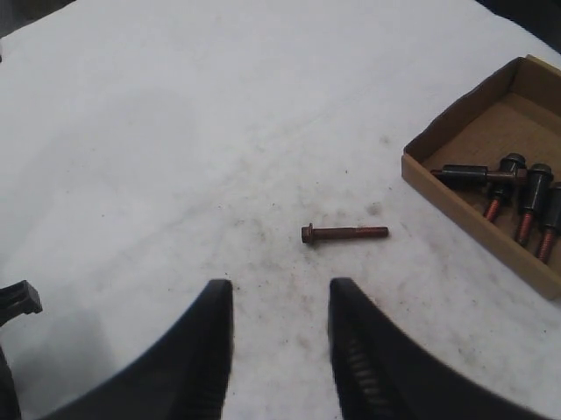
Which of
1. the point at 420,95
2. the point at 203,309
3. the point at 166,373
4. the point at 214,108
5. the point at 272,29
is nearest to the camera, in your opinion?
the point at 166,373

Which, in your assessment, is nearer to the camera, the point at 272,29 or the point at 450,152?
the point at 450,152

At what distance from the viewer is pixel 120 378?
0.070 meters

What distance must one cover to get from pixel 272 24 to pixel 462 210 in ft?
1.075

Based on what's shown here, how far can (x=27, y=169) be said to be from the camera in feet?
1.595

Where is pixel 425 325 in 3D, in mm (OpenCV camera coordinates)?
(110, 105, 330)

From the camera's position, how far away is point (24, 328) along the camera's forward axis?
392 millimetres

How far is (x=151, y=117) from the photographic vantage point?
48.9 centimetres

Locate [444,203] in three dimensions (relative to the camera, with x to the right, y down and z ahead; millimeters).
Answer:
(134, 12, 352)

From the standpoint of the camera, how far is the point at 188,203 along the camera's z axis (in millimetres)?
424

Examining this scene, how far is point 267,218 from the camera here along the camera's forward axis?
400 millimetres

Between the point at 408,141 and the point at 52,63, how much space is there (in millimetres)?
469

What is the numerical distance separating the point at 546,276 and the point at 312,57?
12.58 inches

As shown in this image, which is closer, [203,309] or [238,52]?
[203,309]

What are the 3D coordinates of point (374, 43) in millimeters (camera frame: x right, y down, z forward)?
(104, -163, 479)

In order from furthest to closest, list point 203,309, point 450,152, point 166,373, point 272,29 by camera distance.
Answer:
point 272,29 → point 450,152 → point 203,309 → point 166,373

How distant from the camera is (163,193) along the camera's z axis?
436mm

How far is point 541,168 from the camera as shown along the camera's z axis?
1.154 ft

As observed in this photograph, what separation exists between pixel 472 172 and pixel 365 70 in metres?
0.170

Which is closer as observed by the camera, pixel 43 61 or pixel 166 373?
pixel 166 373

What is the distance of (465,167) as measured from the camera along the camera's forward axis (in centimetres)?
36.2

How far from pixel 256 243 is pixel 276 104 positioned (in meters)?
0.161

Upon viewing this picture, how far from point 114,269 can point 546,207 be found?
14.81 inches
